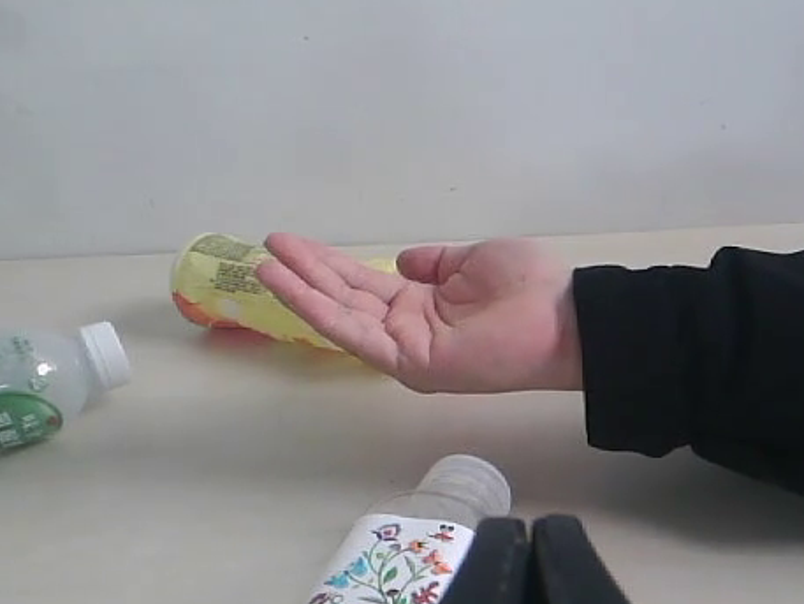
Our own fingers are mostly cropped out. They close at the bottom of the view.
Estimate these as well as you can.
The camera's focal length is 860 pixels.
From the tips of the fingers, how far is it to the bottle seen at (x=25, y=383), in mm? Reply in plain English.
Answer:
The separation between the fingertips and the bottle seen at (x=25, y=383) measures 447 mm.
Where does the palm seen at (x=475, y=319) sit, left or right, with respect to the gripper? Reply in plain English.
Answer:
To bring the tool in line with the palm seen at (x=475, y=319), nudge it left.
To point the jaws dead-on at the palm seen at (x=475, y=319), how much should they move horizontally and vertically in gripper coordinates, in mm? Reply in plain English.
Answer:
Aligning the claw with the palm seen at (x=475, y=319) in the end effector's frame takes 17 mm left and 46 mm down.
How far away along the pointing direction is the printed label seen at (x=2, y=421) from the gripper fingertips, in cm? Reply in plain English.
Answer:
Moving straight along its axis, the tool tip reaches the level of the printed label seen at (x=2, y=421) after 33 cm.
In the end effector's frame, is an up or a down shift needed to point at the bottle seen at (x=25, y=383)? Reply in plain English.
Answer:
In the gripper frame, pointing straight at the bottle seen at (x=25, y=383) requires the gripper to move down.
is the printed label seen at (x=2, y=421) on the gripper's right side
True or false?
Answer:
False
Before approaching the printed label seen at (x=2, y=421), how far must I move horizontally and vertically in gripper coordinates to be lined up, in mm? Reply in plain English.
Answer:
To center the printed label seen at (x=2, y=421) on the tool axis, the gripper moves 273 mm left and 130 mm down.
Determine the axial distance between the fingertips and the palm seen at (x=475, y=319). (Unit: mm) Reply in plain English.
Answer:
Along the gripper's pointing direction, the palm seen at (x=475, y=319) lies ahead of the fingertips by 246 mm.
